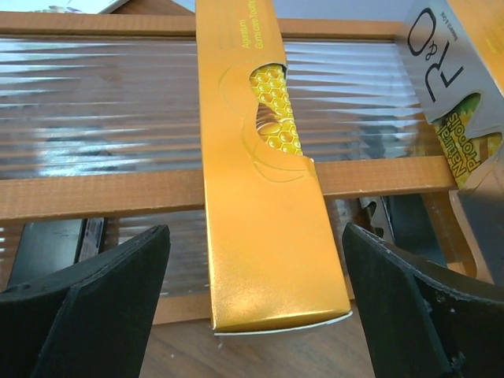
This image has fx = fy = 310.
Input: if the gripper stays where it is, does the silver carton at [449, 87] have to go left to line up with it?
A) Yes B) No
Output: A)
Input: Which way, left or right, should the silver carton at [449, 87] be dragged across the image to reach the orange-gold toothpaste at [264, 182]?
A) left B) right
Output: A)
Input: Is the orange-gold toothpaste at [264, 182] supposed to come closer to the camera or go farther from the camera to get to the silver carton at [449, 87]?
A) farther B) closer
Output: A)
Input: The orange-gold toothpaste at [264, 182] remains still. In the picture, must the silver carton at [449, 87] travel down or up to get to it?
A) up B) down
Output: B)
